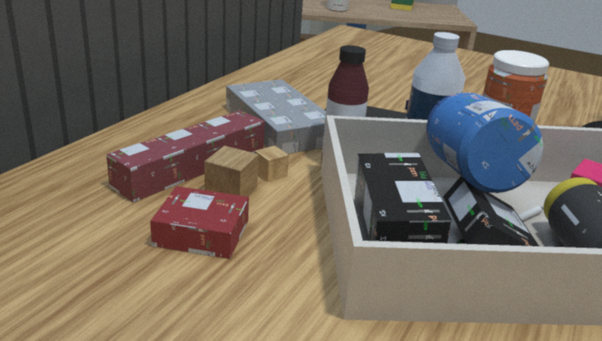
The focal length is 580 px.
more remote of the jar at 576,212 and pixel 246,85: pixel 246,85
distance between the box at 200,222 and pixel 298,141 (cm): 23.9
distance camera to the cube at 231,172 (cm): 61.5
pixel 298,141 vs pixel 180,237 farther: pixel 298,141
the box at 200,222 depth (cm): 54.2
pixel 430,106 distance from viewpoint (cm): 71.2
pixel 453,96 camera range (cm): 63.3
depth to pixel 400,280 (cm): 46.5
